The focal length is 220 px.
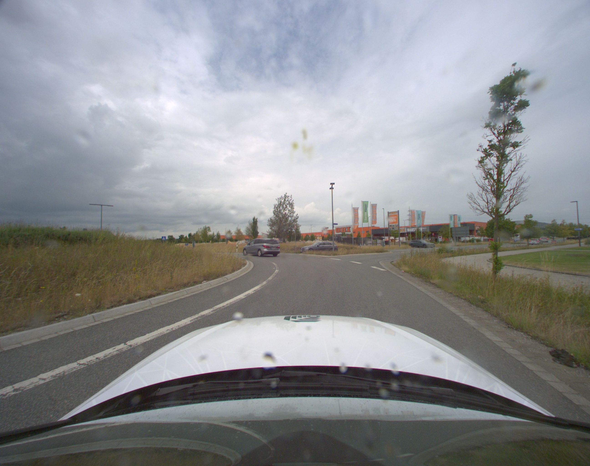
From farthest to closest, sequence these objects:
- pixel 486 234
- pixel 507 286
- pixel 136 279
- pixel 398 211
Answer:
1. pixel 398 211
2. pixel 486 234
3. pixel 507 286
4. pixel 136 279

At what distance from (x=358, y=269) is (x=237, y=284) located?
596 cm

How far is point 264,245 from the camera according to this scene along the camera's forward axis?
18.6 m

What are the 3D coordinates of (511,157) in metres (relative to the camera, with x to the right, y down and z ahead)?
(5.89, -2.02, 6.12)

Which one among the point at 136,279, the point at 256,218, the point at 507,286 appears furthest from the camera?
the point at 256,218

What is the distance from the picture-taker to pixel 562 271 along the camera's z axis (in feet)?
27.3

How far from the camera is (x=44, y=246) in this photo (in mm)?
8654

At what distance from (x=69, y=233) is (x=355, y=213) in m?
40.2

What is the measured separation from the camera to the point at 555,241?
46578 millimetres

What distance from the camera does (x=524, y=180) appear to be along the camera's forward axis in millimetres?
5859

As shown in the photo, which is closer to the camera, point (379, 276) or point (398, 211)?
point (379, 276)

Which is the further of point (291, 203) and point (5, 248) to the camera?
point (291, 203)

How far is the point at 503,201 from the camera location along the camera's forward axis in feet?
21.1

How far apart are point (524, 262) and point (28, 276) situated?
20518 millimetres

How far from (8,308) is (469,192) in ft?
37.1

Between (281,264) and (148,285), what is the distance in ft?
25.3

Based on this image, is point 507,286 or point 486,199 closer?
point 486,199

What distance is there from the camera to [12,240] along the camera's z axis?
803 cm

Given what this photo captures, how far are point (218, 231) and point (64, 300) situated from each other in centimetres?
7871

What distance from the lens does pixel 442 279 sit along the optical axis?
743 centimetres

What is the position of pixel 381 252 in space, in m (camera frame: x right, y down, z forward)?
(9.46, 2.33, 25.41)

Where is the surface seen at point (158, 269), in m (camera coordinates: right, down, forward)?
(-4.80, 1.25, 7.51)

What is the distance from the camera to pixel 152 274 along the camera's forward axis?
7632 millimetres
